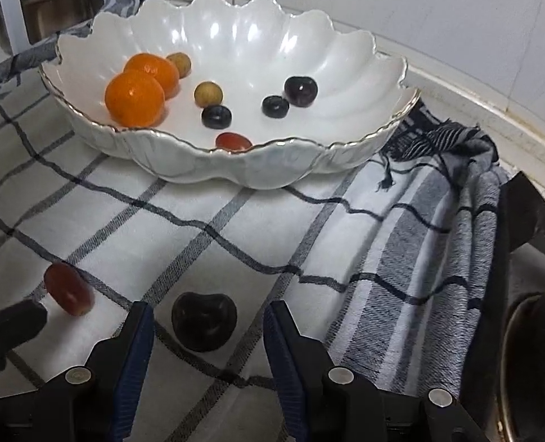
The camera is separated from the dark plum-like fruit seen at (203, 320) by 14.1 cm.
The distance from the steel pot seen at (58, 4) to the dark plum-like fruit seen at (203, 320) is 44.5 cm.
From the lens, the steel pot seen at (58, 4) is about 32.2 cm away.
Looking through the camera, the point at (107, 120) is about 22.1 cm away.
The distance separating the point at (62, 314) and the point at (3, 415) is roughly 10.3 cm.
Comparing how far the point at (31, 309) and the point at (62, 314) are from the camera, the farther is the point at (62, 314).
